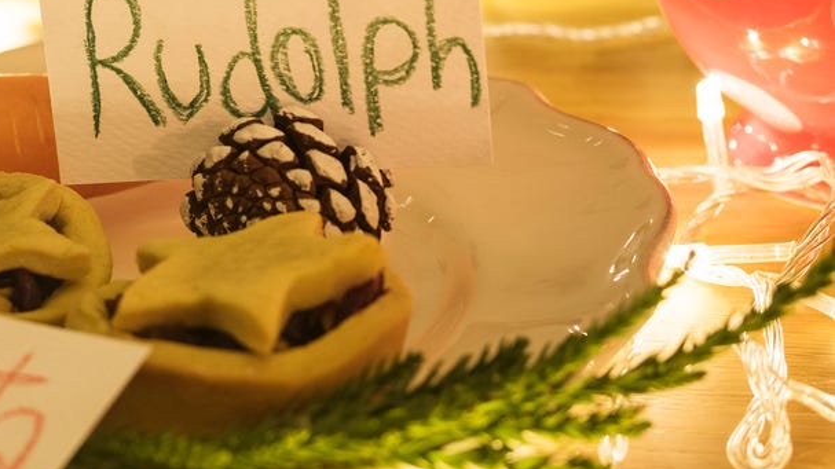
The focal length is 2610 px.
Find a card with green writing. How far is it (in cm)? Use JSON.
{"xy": [263, 47], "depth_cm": 54.3}
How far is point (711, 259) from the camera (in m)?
0.542
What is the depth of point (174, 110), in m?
0.547
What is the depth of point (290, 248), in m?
0.480
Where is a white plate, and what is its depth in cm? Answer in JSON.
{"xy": [446, 253], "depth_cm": 53.9}
